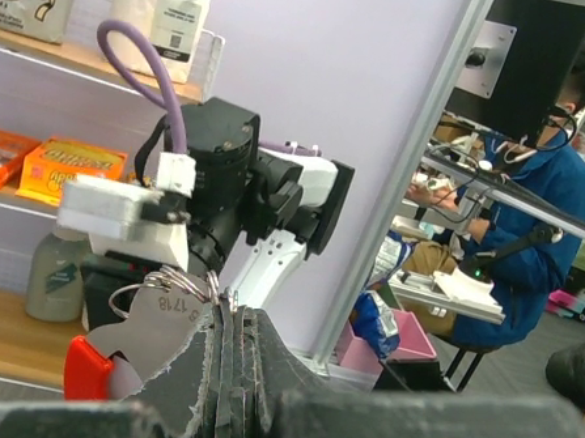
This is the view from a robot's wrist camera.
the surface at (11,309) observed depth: 28.9 inches.
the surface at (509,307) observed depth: 58.9 inches.
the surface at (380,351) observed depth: 36.9 inches.
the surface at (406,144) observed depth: 33.2 inches.
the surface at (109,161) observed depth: 25.4 inches.
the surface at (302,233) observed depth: 18.1 inches.
